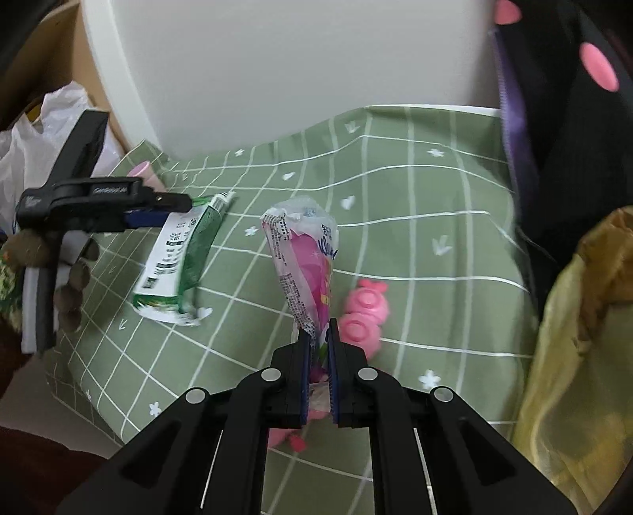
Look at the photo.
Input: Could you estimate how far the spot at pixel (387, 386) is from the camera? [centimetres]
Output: Close to 6.8 centimetres.
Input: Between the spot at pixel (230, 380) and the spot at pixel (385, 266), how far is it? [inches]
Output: The distance is about 5.7 inches.
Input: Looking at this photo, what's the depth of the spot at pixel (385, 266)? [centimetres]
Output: About 18.7 centimetres from the camera.
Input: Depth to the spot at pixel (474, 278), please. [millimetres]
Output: Looks like 137 millimetres.
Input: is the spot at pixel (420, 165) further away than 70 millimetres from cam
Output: Yes
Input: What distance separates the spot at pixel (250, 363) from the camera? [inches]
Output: 6.5 inches, roughly.
